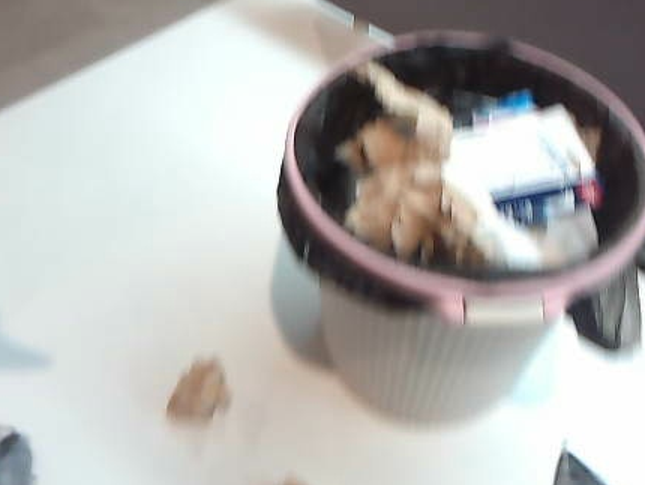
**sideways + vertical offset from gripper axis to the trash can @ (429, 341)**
right 54 mm / down 242 mm

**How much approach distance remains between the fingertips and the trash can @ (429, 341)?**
about 274 mm

